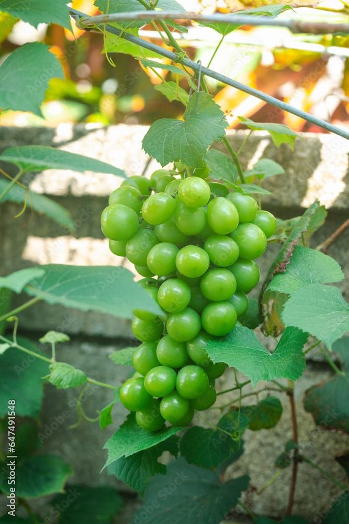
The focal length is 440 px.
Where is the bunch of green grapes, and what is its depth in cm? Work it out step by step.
Pixel: (184, 284)
Edge pixels: (172, 423), (197, 171)
Size in the image = sqrt((197 - 172)**2 + (423 - 171)**2) = 253 px
Actual size ~ 18.7 cm
Distance from the camera = focal length * actual size / size in the image = 440 * 18.7 / 253 = 32.5 cm
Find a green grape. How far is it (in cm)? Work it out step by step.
Pixel: (218, 284)
Edge pixels: (200, 288), (235, 280)
Size in the image = sqrt((235 - 200)**2 + (288 - 280)**2) = 36 px
Actual size ~ 2.6 cm
Distance from the camera = focal length * actual size / size in the image = 440 * 2.6 / 36 = 31.8 cm
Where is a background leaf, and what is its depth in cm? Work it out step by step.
Pixel: (259, 356)
Edge pixels: (206, 349), (304, 358)
Size in the image = sqrt((304 - 206)**2 + (358 - 349)**2) = 98 px
Actual size ~ 6.9 cm
Distance from the camera = focal length * actual size / size in the image = 440 * 6.9 / 98 = 31.0 cm
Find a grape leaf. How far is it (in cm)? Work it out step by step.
Pixel: (92, 289)
Edge pixels: (31, 280), (158, 305)
Size in the image = sqrt((158 - 31)**2 + (305 - 280)**2) = 129 px
Actual size ~ 7.7 cm
Distance from the camera = focal length * actual size / size in the image = 440 * 7.7 / 129 = 26.3 cm
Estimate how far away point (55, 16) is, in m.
0.305
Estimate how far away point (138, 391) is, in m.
0.330
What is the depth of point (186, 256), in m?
0.308
